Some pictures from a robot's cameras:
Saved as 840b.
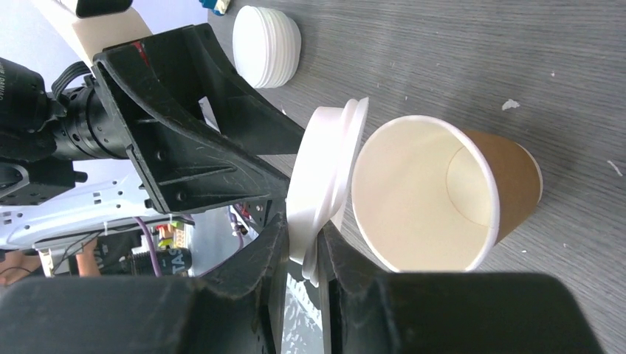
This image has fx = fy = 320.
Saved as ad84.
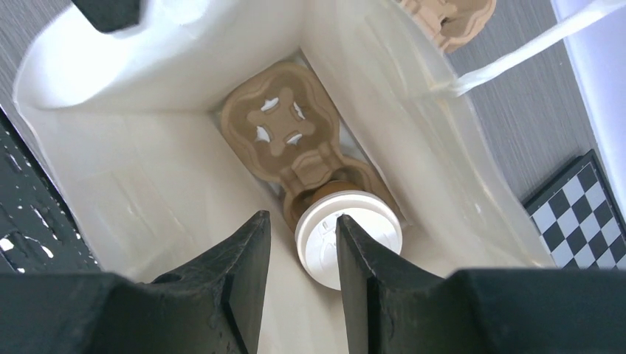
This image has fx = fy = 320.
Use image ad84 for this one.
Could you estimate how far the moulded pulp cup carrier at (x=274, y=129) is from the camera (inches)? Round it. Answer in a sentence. The estimated depth of the moulded pulp cup carrier at (x=274, y=129) from the camera is 13 in.
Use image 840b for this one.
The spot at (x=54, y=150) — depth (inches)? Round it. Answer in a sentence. The depth at the spot at (x=54, y=150) is 9 in.
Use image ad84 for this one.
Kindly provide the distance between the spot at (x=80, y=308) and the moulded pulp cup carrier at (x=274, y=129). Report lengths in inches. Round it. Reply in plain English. Straight-line distance, the spot at (x=80, y=308) to the moulded pulp cup carrier at (x=274, y=129): 12 in.
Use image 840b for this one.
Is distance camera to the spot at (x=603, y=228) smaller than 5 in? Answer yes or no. No.
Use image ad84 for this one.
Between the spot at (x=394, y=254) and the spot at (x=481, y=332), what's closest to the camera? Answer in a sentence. Looking at the spot at (x=394, y=254) and the spot at (x=481, y=332), the camera sits closer to the spot at (x=481, y=332).
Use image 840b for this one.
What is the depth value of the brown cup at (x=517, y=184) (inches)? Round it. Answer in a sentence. The z-distance from the camera to the brown cup at (x=517, y=184) is 6 in.
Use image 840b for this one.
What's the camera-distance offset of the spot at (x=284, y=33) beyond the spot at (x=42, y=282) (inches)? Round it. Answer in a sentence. The range offset of the spot at (x=284, y=33) beyond the spot at (x=42, y=282) is 13 in.
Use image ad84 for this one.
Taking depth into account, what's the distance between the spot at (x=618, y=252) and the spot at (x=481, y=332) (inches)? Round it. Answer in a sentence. In the real scene, the spot at (x=618, y=252) and the spot at (x=481, y=332) are separated by 28 in, point to point.
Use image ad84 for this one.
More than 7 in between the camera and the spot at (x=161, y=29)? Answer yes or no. No.
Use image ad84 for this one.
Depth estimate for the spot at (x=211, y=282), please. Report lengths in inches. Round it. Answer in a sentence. Measured from the camera, the spot at (x=211, y=282) is 3 in away.
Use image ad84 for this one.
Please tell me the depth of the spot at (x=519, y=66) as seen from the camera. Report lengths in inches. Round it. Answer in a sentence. The range from the camera to the spot at (x=519, y=66) is 19 in.
